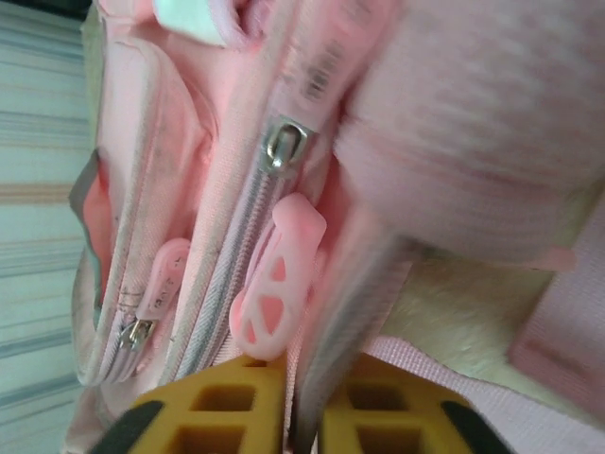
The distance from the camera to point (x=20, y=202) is 54.8 centimeters.
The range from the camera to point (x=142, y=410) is 6.1 centimeters.
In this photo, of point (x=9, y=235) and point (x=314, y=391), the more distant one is point (x=9, y=235).
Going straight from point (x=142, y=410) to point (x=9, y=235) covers 62.8 centimeters.
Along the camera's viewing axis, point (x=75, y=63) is 59.5 centimeters out.
